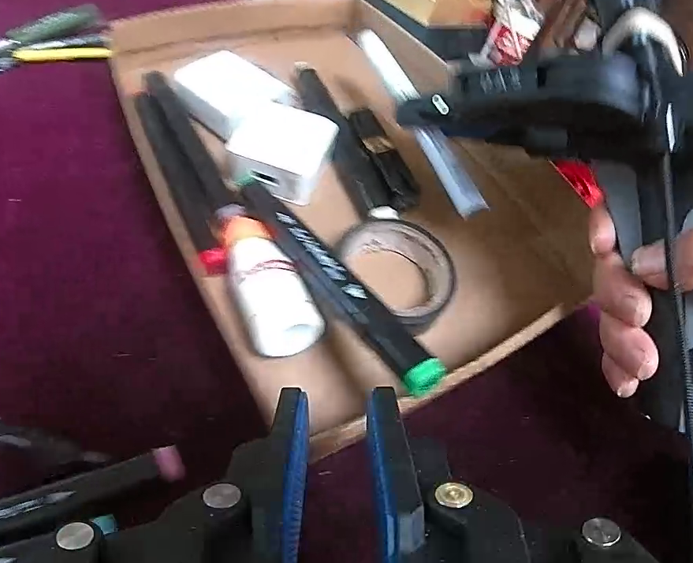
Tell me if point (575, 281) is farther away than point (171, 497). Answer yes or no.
Yes
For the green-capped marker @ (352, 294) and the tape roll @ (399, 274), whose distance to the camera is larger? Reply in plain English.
Out of the green-capped marker @ (352, 294) and the tape roll @ (399, 274), the one further from the camera is the tape roll.
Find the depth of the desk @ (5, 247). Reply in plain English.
Measured from the camera, the desk @ (5, 247) is 0.202 m away.
